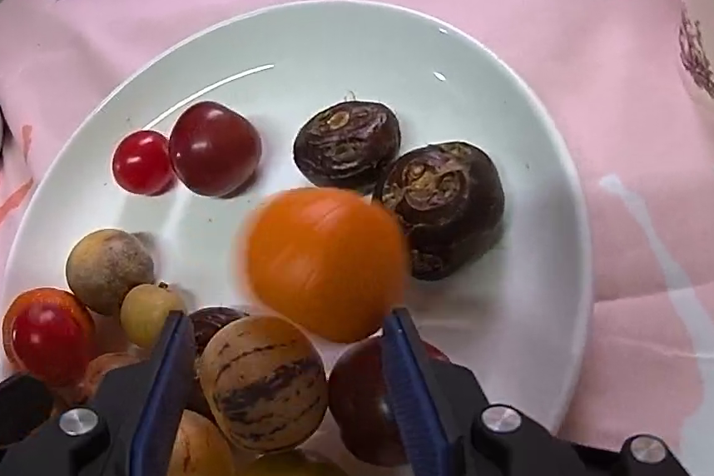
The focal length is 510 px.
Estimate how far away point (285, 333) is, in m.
0.138
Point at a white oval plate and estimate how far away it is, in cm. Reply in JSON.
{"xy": [512, 317], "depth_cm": 15.5}
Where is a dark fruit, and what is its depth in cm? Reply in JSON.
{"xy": [447, 196], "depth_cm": 16.1}
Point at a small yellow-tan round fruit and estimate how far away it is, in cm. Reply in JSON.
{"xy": [110, 260], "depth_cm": 20.8}
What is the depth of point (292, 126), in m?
0.233
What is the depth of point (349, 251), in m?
0.138
